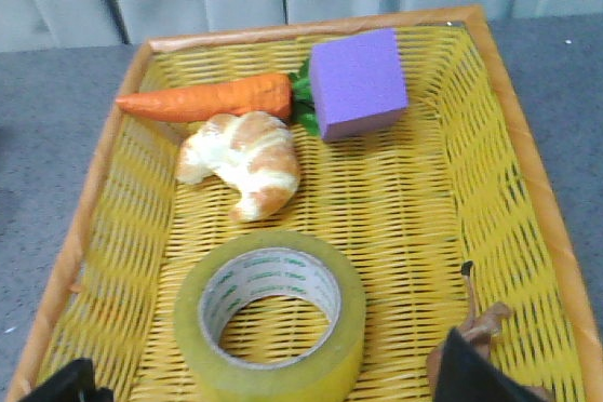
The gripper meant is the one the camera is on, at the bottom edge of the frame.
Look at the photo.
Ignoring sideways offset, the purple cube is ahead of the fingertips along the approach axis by 31 centimeters.
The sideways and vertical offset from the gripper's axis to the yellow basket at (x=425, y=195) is 12 centimeters to the right and 3 centimeters down.
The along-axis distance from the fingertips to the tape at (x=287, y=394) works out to 13 centimeters.
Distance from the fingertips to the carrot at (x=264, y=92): 35 centimeters.
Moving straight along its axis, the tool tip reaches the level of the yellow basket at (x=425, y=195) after 29 centimeters.
